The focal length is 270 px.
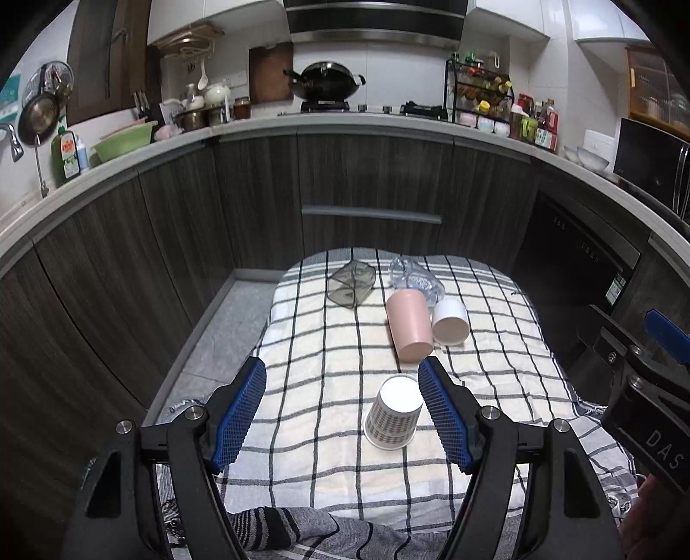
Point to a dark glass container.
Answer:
[350, 286]

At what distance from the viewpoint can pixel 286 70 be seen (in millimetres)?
696

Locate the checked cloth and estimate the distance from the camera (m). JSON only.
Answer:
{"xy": [319, 344], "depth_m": 0.439}

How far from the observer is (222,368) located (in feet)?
3.089

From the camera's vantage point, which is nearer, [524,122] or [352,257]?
[352,257]

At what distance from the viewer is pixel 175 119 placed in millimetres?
1079

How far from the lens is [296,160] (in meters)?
0.934

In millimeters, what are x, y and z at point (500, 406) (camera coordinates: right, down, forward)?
(248, 180, 331)

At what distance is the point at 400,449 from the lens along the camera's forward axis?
0.295 metres

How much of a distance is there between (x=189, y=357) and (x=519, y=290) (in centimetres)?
119.1

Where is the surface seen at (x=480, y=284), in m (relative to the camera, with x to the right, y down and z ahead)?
(0.331, -0.018, 0.574)

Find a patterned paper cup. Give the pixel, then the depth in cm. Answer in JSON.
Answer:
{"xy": [393, 413], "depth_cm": 25.3}

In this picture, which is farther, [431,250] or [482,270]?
[431,250]

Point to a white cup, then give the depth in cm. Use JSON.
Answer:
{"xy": [450, 321], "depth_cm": 40.8}

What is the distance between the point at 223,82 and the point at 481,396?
1.750 meters

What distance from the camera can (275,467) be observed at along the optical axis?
260 mm

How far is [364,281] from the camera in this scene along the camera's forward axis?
1.754ft

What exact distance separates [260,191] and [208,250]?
336mm

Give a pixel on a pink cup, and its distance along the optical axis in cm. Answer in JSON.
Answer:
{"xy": [409, 323], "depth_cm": 40.1}

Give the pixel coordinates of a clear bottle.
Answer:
(415, 279)

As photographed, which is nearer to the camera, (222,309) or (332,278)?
(332,278)

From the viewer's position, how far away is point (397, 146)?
2.803ft

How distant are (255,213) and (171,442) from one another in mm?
1163
